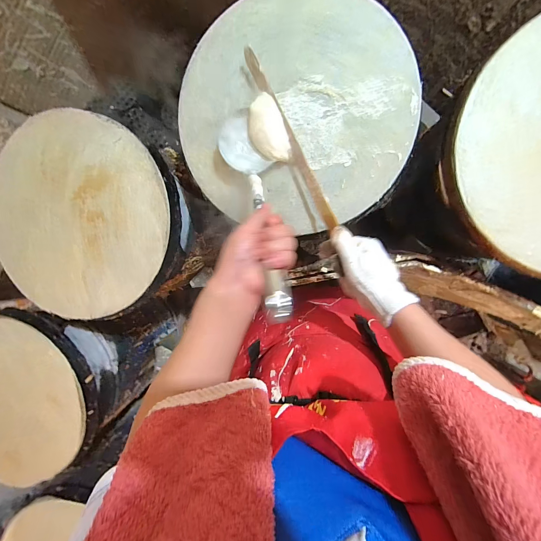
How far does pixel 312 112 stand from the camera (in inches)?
16.98

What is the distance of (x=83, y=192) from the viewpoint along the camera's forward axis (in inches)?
19.87

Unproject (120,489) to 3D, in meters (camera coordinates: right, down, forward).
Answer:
(-0.103, 0.151, 0.188)

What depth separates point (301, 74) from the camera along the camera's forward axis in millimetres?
426

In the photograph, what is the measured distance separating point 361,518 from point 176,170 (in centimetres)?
60.8

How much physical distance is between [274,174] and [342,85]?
0.546 feet

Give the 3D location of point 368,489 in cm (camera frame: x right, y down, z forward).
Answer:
(6.7, 15.0, 18.8)

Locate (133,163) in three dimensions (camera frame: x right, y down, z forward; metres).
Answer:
(-0.243, -0.190, 0.487)

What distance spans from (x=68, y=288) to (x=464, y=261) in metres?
1.171

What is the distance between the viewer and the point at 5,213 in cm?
53.9

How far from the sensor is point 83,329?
654 mm

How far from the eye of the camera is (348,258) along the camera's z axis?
0.374m

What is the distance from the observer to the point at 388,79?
1.372 ft

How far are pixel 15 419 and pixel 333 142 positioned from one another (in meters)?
0.859

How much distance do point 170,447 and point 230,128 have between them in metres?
0.419

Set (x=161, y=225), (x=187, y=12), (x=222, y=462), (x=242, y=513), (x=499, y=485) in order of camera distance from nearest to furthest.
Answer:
(x=499, y=485)
(x=242, y=513)
(x=222, y=462)
(x=161, y=225)
(x=187, y=12)

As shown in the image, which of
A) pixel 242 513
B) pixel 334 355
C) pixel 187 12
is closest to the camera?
pixel 242 513

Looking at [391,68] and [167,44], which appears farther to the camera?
[167,44]

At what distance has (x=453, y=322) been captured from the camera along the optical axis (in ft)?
4.237

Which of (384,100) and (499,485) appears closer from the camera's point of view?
(499,485)

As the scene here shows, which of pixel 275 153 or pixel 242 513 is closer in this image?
pixel 242 513

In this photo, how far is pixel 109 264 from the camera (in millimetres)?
514

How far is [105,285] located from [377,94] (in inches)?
22.54
